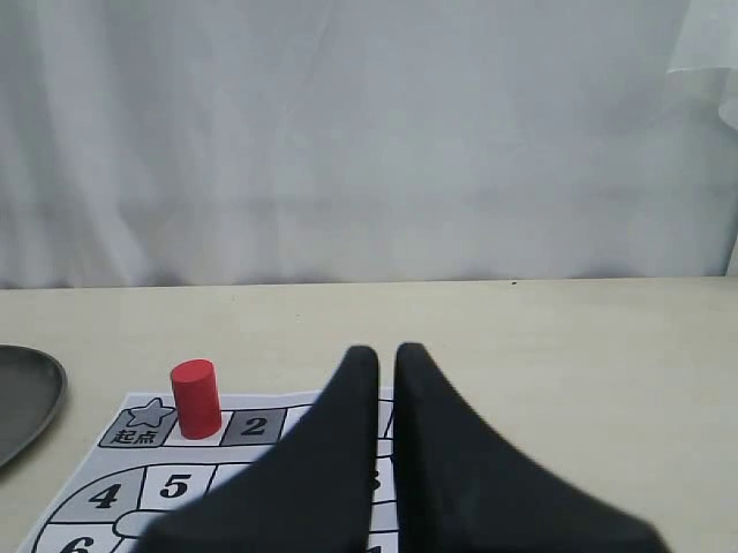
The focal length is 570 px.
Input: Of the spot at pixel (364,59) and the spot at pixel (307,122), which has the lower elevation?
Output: The spot at pixel (307,122) is lower.
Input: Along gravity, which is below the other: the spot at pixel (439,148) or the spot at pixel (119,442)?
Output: It's the spot at pixel (119,442).
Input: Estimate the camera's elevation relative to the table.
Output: It's 30.5 centimetres up.
